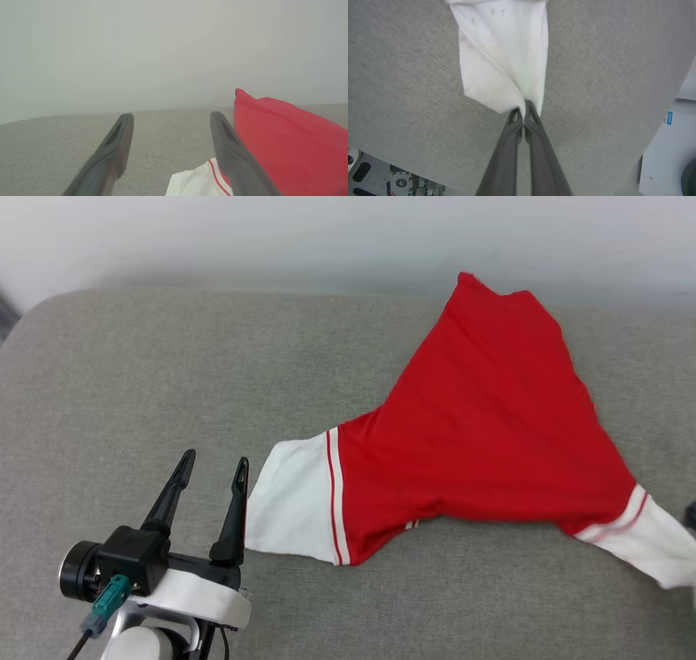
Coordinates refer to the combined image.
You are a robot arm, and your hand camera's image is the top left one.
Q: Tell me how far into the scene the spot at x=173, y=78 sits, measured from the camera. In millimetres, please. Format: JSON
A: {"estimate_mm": 626}
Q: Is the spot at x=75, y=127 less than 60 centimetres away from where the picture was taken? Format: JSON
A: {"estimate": true}
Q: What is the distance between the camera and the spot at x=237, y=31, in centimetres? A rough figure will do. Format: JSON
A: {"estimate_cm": 59}
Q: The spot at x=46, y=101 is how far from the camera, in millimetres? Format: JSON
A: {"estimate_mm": 622}
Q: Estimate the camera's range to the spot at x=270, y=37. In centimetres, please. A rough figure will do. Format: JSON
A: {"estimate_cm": 61}
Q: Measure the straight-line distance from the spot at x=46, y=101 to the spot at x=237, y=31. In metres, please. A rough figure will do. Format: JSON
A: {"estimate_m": 0.64}
